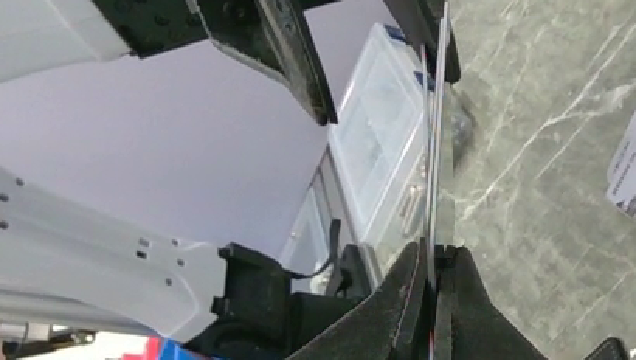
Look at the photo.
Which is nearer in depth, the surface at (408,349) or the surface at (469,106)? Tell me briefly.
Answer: the surface at (408,349)
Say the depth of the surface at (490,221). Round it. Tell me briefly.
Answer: Depth: 46 cm.
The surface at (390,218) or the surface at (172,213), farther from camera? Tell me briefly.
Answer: That would be the surface at (172,213).
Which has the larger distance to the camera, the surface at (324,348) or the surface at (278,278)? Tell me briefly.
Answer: It's the surface at (278,278).
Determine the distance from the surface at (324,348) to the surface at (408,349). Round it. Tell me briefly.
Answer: Somewhere around 1 cm.
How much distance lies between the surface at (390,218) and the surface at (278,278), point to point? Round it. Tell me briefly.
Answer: Roughly 11 cm.
